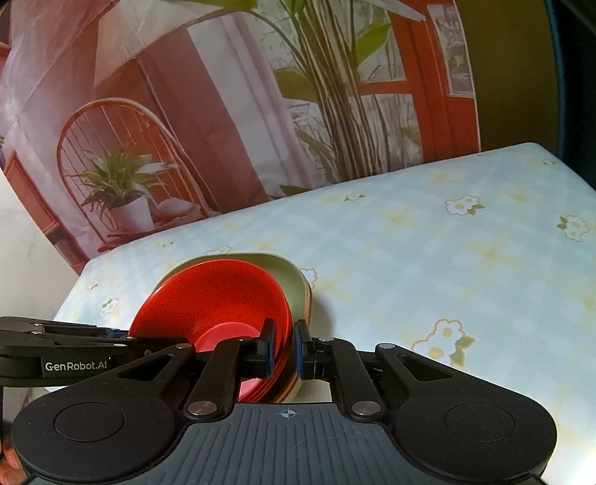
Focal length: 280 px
1. How far off is point (117, 316) from whoever took this picture? Roughly is fine.
around 35 centimetres
2. Where in the image can you see the red bowls?
(216, 298)
